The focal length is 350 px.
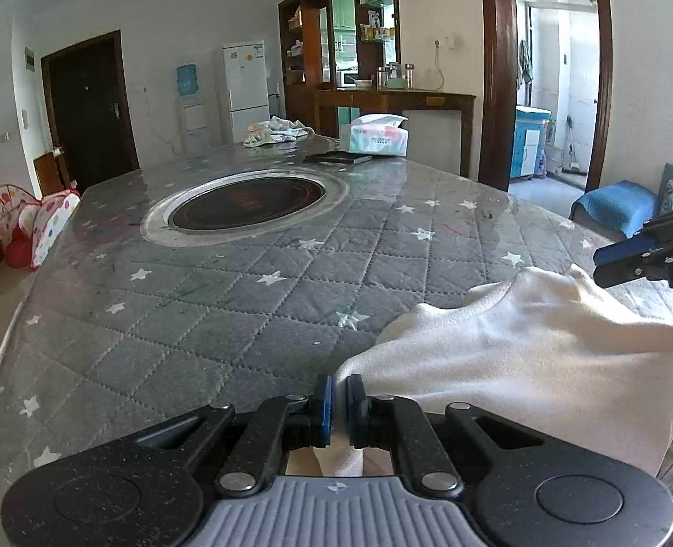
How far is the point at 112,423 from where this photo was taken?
0.164 metres

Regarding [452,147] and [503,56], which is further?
[452,147]

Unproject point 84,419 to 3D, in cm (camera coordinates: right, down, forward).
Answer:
(-16.4, 9.1, 16.4)

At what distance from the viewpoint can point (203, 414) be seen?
0.085m

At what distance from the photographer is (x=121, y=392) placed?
18.6 cm

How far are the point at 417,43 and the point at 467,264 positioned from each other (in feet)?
8.410

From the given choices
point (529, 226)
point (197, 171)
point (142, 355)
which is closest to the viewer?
point (142, 355)

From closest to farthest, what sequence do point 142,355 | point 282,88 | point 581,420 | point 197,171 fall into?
point 581,420 < point 142,355 < point 197,171 < point 282,88

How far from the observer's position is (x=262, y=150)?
0.825 meters

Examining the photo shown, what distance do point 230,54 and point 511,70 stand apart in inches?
116.33

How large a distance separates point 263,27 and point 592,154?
13.088 ft

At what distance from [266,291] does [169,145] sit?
14.212 feet

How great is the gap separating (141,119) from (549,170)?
4.709 meters

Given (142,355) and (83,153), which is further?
(83,153)

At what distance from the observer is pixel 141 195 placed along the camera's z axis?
593 millimetres

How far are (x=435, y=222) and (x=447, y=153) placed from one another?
2.246 meters

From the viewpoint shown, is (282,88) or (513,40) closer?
(513,40)

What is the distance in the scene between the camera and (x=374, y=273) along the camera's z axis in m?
0.295

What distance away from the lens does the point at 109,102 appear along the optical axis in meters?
3.136

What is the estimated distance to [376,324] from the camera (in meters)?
0.236

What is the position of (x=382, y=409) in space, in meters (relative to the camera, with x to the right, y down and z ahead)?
(0.014, 0.042, 0.102)

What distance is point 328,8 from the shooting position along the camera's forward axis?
3154mm

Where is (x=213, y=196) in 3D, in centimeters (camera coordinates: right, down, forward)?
(-19.9, -12.7, 53.0)
